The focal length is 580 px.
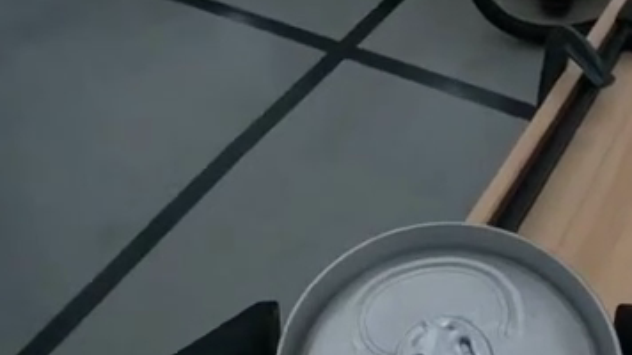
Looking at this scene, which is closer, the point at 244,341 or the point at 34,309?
the point at 244,341

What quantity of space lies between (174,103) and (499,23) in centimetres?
112.5

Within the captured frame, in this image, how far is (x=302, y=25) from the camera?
2235 mm

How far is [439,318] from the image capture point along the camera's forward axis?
0.307 ft

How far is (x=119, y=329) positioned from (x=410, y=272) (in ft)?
4.927

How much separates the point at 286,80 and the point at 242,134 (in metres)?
0.275

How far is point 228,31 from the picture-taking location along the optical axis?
7.500ft

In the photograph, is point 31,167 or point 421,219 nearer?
point 421,219

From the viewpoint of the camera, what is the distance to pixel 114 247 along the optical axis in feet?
5.455

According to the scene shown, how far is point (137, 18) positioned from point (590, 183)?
227.9 cm

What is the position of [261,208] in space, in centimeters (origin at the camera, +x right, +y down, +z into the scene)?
(-14.6, 9.0, 165.9)

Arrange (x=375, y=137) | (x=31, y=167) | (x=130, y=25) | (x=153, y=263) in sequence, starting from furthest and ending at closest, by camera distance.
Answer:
(x=130, y=25)
(x=31, y=167)
(x=375, y=137)
(x=153, y=263)

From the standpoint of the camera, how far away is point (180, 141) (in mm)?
1917

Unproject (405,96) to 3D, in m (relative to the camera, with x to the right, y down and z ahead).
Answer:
(0.294, -0.259, 1.872)

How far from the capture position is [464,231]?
10.2cm

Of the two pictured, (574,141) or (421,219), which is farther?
(421,219)

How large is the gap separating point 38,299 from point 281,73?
3.339 ft

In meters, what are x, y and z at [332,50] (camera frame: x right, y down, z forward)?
(0.068, -0.443, 2.096)

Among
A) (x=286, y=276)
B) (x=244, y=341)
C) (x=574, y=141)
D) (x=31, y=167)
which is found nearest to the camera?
(x=244, y=341)

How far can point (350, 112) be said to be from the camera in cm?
186.4

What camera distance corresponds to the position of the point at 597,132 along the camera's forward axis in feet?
1.604

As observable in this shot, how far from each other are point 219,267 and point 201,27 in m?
1.133

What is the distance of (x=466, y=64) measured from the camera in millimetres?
1925
